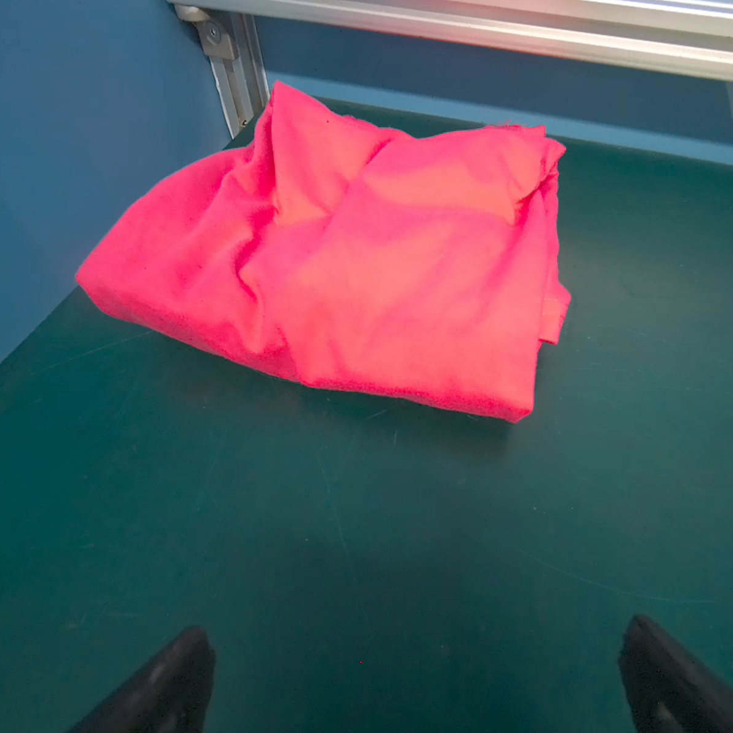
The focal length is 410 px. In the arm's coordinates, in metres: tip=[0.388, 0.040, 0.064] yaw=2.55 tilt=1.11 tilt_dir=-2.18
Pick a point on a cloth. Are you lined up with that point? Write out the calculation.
Cloth: pixel (346, 253)
Going straight down, the gripper lands at: (404, 654)
Gap right in the picture ≈ -0.028 m
Gap up in the picture ≈ 0.137 m
Picture right, in the arm's axes = (cos(yaw), sin(yaw)) = (cos(2.55), sin(2.55)) = (-0.830, 0.558)
Picture up, in the arm's axes = (-sin(yaw), cos(yaw)) = (-0.558, -0.830)
Move = gap right × picture right + gap up × picture up = -0.028 × (-0.830, 0.558) + 0.137 × (-0.558, -0.830) = (-0.053, -0.129) m
Goal = tip + move = (0.388, 0.040) + (-0.053, -0.129) = (0.335, -0.089) m
Distance to move = √((-0.053)² + (-0.129)²) = 0.139 m
Lined up (within 0.02 m)? 0.139 ≥ 0.02, so no
